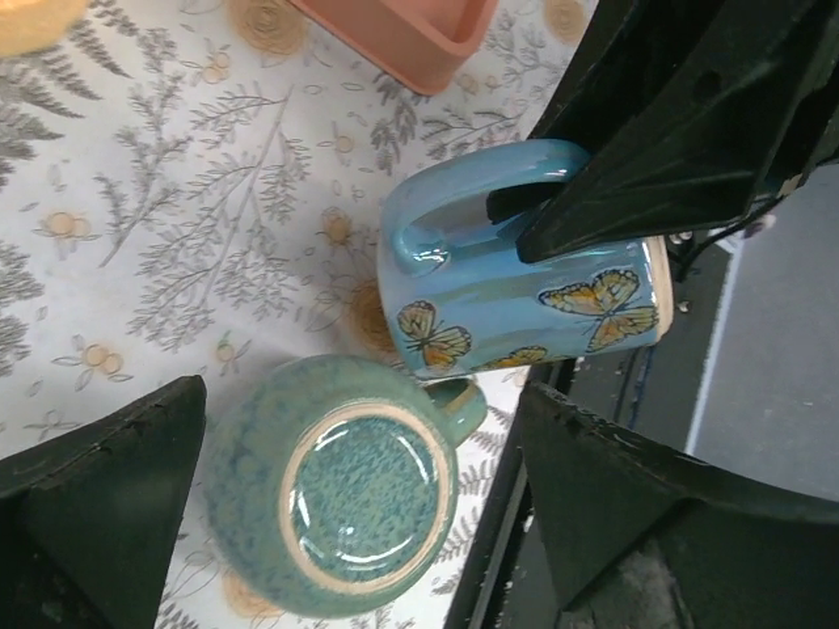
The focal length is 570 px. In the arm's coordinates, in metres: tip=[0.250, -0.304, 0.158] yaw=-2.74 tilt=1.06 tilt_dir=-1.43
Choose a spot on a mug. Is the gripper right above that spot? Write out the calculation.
Mug: at (484, 311)
Going straight down, the gripper lands at: (285, 391)
Offset right in the image ≈ 0.079 m
Offset up in the image ≈ 0.032 m
Image right, in the arm's axes = (cos(yaw), sin(yaw)) = (cos(-2.74), sin(-2.74)) = (-0.920, -0.391)
Image up, in the arm's axes = (-sin(yaw), cos(yaw)) = (0.391, -0.920)
Move = offset right × image right + offset up × image up = 0.079 × (-0.920, -0.391) + 0.032 × (0.391, -0.920) = (-0.060, -0.060) m
Target = tip + move = (0.250, -0.304) + (-0.060, -0.060) = (0.190, -0.364) m
Length of the move = √((-0.060)² + (-0.060)²) = 0.085 m
Lined up (within 0.02 m)? 0.085 ≥ 0.02, so no
